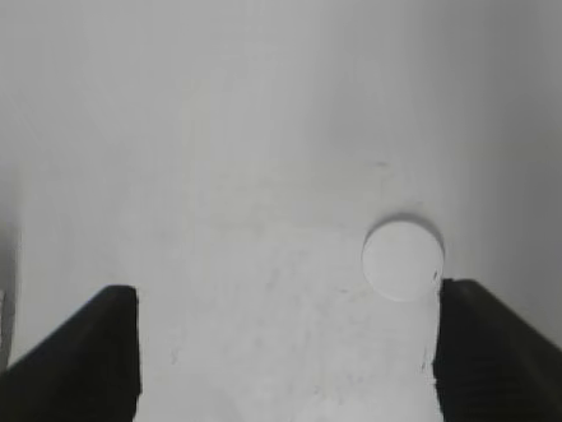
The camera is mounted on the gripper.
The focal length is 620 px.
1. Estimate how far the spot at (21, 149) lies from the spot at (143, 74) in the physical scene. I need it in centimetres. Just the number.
8.0
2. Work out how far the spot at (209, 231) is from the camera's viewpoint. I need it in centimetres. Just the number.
32.4
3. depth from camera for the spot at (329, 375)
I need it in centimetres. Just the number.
31.5
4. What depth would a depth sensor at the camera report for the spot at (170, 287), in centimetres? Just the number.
33.0
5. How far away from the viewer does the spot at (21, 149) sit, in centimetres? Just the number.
34.3
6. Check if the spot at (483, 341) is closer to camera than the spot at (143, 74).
yes
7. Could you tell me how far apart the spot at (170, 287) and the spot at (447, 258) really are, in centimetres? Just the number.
14.3
